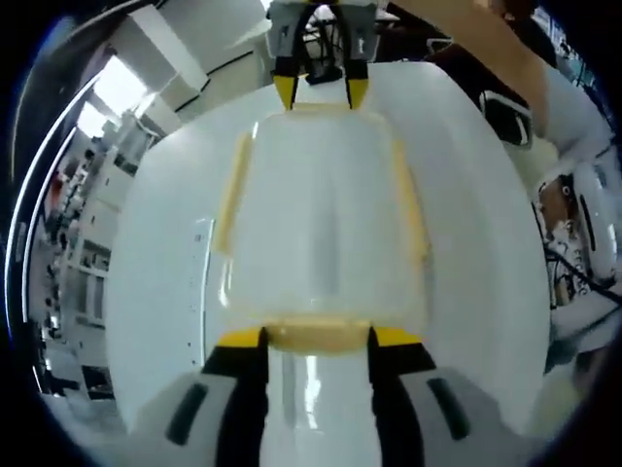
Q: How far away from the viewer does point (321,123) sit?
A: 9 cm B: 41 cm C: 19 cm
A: C: 19 cm
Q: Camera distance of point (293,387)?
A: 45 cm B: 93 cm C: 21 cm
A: C: 21 cm
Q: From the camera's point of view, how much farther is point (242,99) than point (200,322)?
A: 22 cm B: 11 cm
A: A: 22 cm
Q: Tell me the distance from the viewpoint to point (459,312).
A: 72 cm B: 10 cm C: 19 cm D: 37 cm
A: C: 19 cm
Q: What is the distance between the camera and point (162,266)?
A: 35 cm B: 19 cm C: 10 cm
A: A: 35 cm
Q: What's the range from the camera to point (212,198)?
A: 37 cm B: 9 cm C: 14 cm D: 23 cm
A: A: 37 cm
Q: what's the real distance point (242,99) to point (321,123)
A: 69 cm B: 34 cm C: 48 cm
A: C: 48 cm
